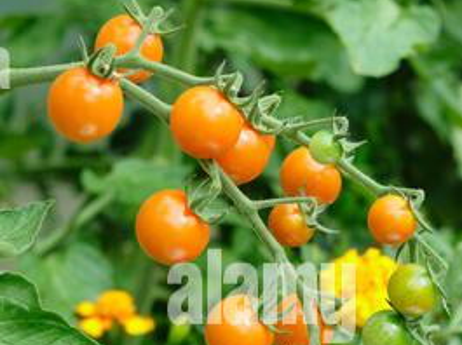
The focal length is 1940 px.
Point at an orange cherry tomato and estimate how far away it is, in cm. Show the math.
Pixel: (84, 105)
Endpoints: (49, 93), (121, 117)
Size in pixels = sqrt((121 - 49)^2 + (117 - 93)^2) = 76 px
Actual size: about 2.4 cm
Distance = focal length * actual size / size in pixels = 1940 * 2.4 / 76 = 61.3 cm
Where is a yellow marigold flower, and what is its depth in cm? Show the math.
Pixel: (363, 281)
Endpoints: (342, 312), (375, 248)
Size in pixels = sqrt((375 - 342)^2 + (312 - 248)^2) = 72 px
Actual size: about 3.4 cm
Distance = focal length * actual size / size in pixels = 1940 * 3.4 / 72 = 91.6 cm
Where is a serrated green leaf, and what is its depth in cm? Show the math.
Pixel: (380, 32)
Endpoints: (330, 25), (436, 35)
Size in pixels = sqrt((436 - 330)^2 + (35 - 25)^2) = 106 px
Actual size: about 6.0 cm
Distance = focal length * actual size / size in pixels = 1940 * 6.0 / 106 = 109.8 cm
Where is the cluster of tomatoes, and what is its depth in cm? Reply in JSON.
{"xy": [286, 223], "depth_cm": 66.2}
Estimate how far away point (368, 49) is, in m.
1.066
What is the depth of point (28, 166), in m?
1.311
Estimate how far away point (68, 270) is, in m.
1.062
